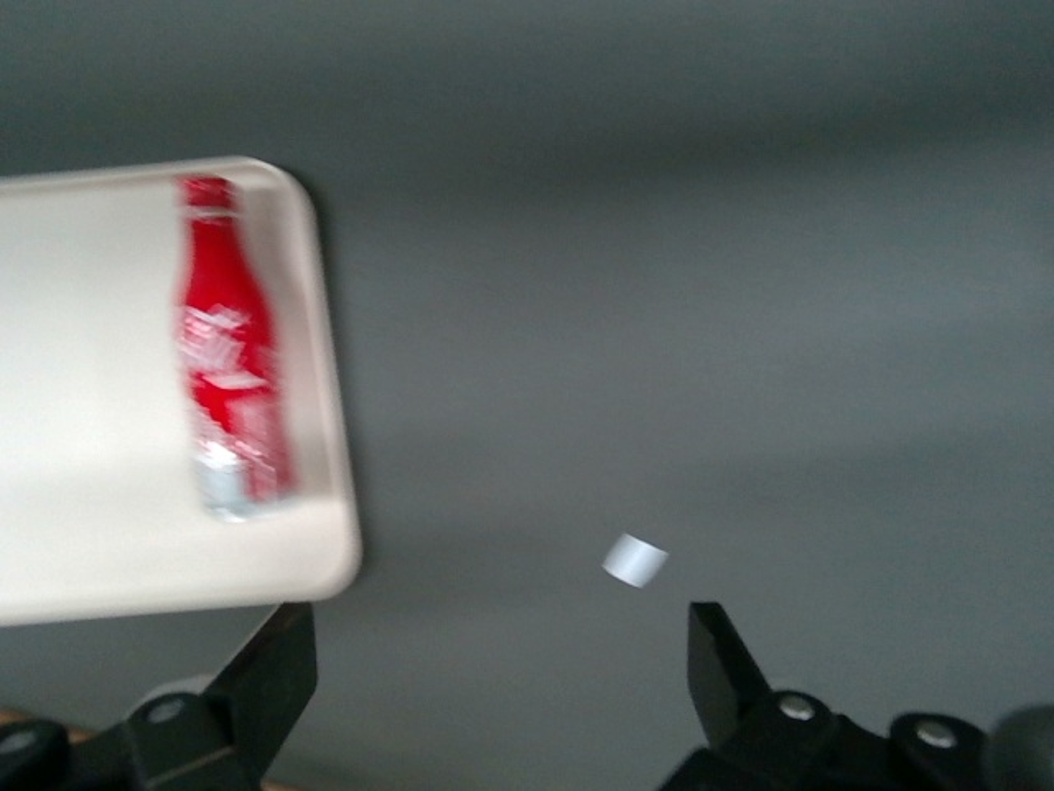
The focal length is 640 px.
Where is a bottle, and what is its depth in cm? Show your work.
Pixel: (224, 322)
Edge pixels: (206, 176), (247, 517)
Size in pixels = √((247 - 206)² + (517 - 176)²) = 343 px
Actual size ≈ 19.6 cm
Depth = focal length · actual size / size in pixels = 640 · 19.6 / 343 = 36.6 cm
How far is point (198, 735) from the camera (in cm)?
8.9
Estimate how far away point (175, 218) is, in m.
0.376
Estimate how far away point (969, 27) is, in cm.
36.4
